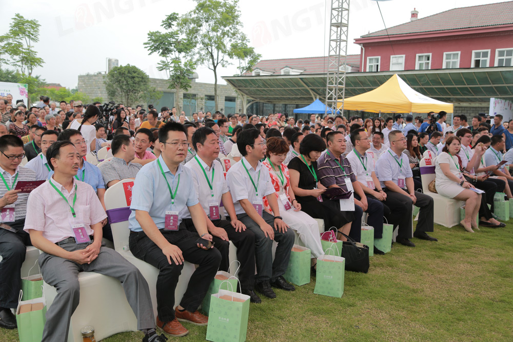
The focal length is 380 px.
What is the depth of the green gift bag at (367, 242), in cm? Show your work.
Endpoints: (370, 226), (369, 256)
Real size: about 33.4 cm
Apparent size = sqrt((370 - 369)^2 + (256 - 226)^2) = 30 px
Depth = focal length * real size / apparent size = 380 * 33.4 / 30 = 423.1 cm
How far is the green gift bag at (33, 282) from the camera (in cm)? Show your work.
Endpoints: (37, 259), (38, 297)
Real size: about 26.1 cm
Apparent size = sqrt((38 - 37)^2 + (297 - 259)^2) = 38 px
Depth = focal length * real size / apparent size = 380 * 26.1 / 38 = 261.0 cm
